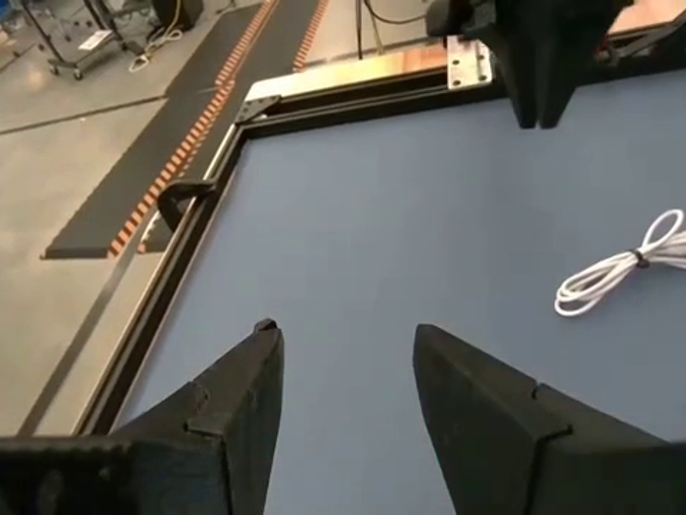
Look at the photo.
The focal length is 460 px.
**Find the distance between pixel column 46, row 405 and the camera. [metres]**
Approx. 1.52 m.

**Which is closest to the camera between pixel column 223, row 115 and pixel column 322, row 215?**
Pixel column 322, row 215.

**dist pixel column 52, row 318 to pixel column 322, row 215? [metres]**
Approx. 1.80 m.

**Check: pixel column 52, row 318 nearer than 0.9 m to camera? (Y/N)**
N.

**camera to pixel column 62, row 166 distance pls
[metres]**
Approx. 2.78 m.

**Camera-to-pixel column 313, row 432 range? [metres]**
Approx. 0.33 m.

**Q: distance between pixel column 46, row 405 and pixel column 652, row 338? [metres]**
Approx. 1.78 m.

